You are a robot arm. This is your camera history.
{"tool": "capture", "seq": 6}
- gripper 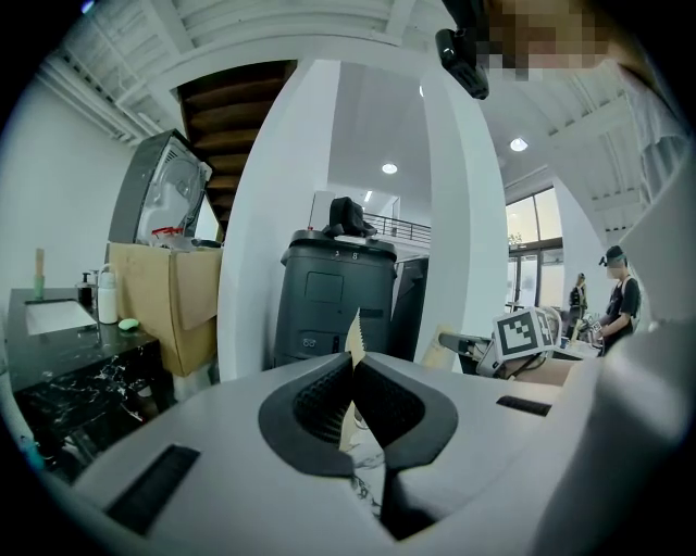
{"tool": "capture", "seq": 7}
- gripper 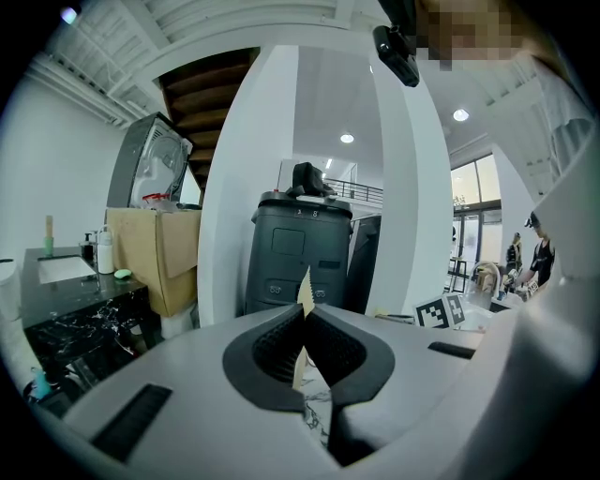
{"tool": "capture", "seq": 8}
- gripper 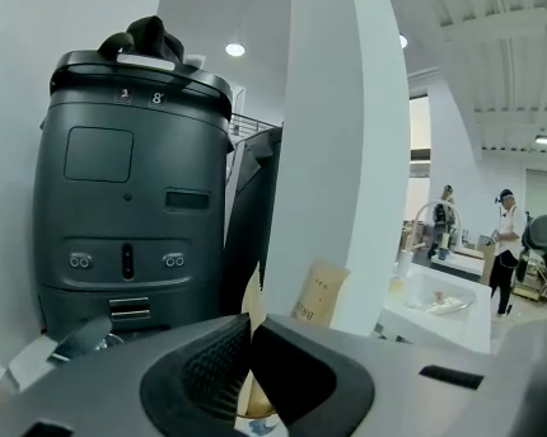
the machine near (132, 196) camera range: 37 centimetres
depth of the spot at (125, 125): 34 centimetres
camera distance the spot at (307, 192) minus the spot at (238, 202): -53 centimetres
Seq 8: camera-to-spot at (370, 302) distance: 39 centimetres
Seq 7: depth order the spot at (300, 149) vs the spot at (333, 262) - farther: The spot at (300, 149)
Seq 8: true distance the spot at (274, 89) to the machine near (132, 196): 713 centimetres
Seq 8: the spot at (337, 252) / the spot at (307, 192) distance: 14 centimetres
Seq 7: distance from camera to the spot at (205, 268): 60 centimetres
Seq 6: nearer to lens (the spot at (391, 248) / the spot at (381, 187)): The spot at (391, 248)
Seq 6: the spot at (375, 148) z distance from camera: 456 centimetres
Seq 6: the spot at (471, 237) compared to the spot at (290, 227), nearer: The spot at (471, 237)
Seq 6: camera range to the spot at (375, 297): 74 centimetres
